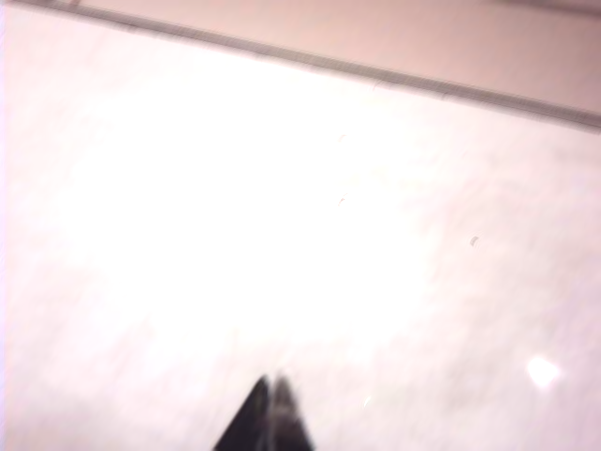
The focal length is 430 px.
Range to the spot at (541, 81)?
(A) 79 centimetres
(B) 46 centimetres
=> B
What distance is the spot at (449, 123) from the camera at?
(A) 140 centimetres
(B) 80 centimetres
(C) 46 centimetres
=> C
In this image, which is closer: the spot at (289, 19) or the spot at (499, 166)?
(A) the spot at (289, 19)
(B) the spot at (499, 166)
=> B
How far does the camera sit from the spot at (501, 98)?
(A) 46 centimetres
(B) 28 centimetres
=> A
